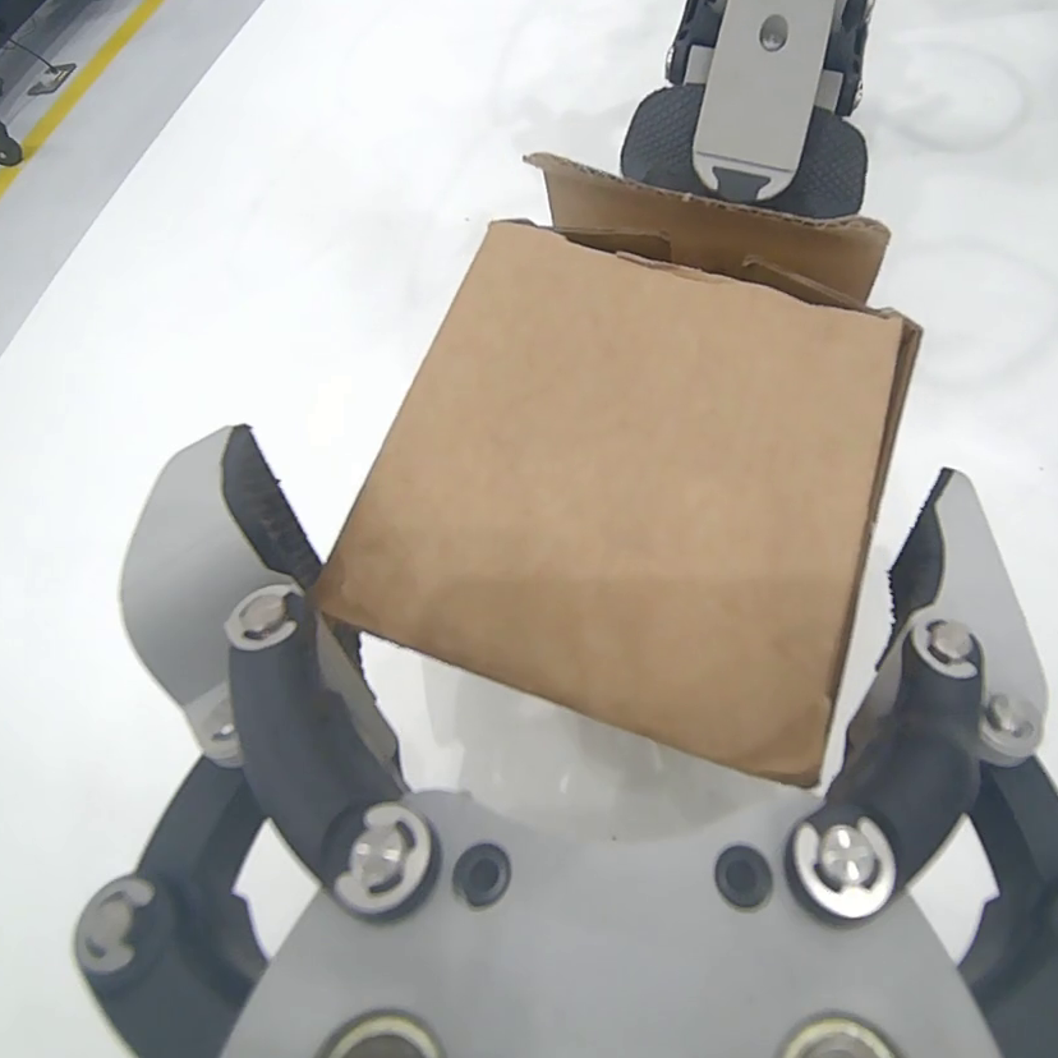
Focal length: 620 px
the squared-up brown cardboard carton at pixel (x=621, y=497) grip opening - 8 centimeters
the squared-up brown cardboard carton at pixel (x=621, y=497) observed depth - 10 centimeters
